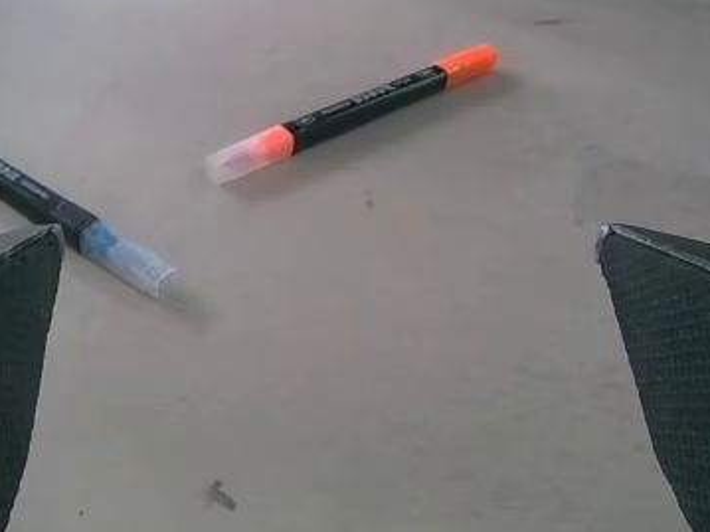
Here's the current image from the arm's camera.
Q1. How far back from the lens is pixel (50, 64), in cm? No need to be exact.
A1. About 30cm

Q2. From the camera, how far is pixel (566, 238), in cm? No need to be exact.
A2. About 28cm

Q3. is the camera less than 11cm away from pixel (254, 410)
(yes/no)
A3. No

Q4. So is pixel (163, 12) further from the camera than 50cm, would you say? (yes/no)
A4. No

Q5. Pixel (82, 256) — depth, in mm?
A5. About 234mm

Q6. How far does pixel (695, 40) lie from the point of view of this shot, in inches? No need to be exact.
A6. About 15in

